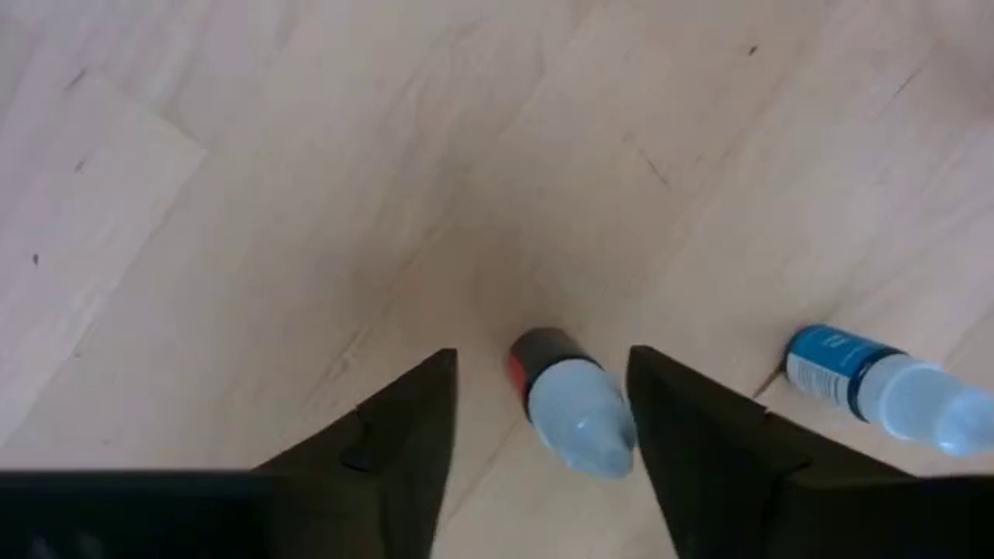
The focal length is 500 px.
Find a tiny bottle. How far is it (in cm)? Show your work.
Position in the image: (895, 388)
Opposite edges: (879, 425), (907, 354)
Size in pixels = √((907 − 879)² + (425 − 354)²) = 76 px
True size ≈ 1.7 cm
Distance from the camera = focal length × true size ÷ size in pixels = 500 × 1.7 ÷ 76 = 11.2 cm
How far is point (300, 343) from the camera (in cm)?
11.3
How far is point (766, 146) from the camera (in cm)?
12.1
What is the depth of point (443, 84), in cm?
10.8
